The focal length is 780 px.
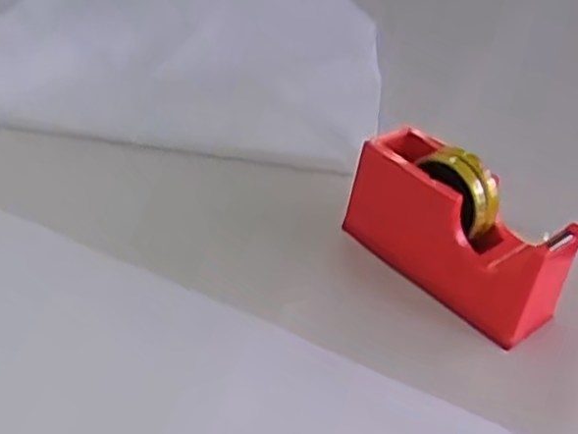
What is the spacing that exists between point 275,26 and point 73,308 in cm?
45.2

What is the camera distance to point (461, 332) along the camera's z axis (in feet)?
2.222

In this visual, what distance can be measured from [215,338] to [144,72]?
597mm

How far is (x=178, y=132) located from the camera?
1107 millimetres

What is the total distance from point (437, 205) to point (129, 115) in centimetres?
58.5

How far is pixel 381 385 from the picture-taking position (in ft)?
1.946

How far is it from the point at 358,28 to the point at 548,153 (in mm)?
261

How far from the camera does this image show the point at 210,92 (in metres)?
1.040

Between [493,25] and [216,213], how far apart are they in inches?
15.98

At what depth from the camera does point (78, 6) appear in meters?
1.057

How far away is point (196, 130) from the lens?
3.562 ft

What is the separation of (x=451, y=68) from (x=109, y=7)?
1.997ft

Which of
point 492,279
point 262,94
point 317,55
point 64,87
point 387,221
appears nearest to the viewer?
point 492,279

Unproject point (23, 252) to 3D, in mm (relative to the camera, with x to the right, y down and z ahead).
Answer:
(-206, 28, 613)

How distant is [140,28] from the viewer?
104.4 centimetres

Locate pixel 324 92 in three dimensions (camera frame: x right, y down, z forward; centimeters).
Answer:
(4.1, -14.4, 90.3)

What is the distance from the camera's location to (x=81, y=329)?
1.897 ft

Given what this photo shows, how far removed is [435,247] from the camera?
27.31 inches

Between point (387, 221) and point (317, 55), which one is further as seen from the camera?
point (317, 55)

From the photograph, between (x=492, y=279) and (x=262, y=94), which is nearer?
(x=492, y=279)

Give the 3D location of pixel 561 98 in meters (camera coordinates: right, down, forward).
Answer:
(0.189, -0.082, 0.533)

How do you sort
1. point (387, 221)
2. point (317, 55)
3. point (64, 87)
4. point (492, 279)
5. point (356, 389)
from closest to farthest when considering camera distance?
point (356, 389) < point (492, 279) < point (387, 221) < point (317, 55) < point (64, 87)

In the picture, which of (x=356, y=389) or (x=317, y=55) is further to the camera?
(x=317, y=55)
